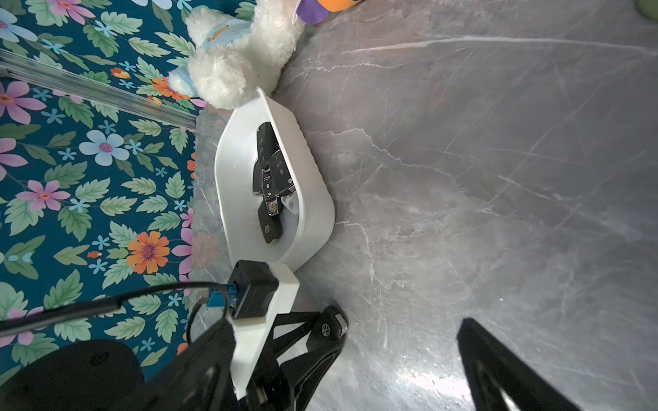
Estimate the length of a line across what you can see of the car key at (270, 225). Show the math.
Physical size ~ 6.0 cm
Edges: (262, 202), (276, 240)
Apparent size = sqrt((276 - 262)**2 + (240 - 202)**2) = 40 px
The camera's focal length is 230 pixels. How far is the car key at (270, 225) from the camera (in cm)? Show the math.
Distance = focal length * physical size / apparent size = 230 * 6.0 / 40 = 34.5 cm
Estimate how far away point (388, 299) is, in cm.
22.7
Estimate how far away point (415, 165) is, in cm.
22.2
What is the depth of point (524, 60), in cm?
17.5
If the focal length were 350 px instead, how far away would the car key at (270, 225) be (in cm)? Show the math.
Distance = focal length * physical size / apparent size = 350 * 6.0 / 40 = 52.5 cm
